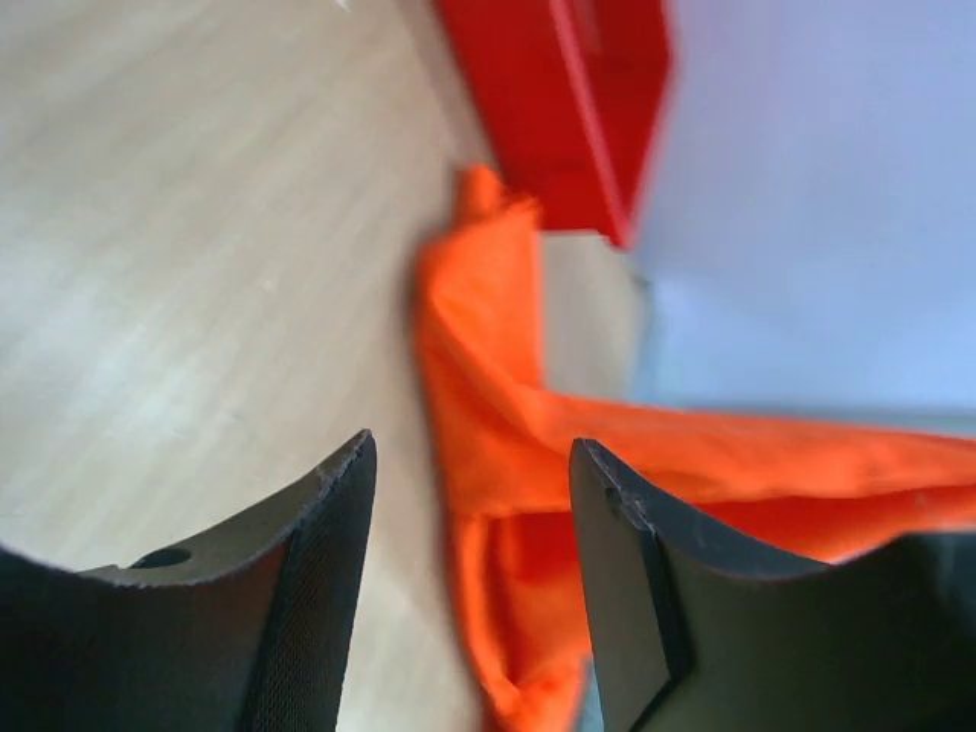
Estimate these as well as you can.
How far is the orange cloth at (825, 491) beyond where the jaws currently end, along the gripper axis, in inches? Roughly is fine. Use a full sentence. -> The orange cloth at (825, 491) lies ahead of the gripper tips, along the gripper axis, by 3 in.
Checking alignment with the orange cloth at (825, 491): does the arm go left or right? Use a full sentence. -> To center on the orange cloth at (825, 491), the arm must translate right.
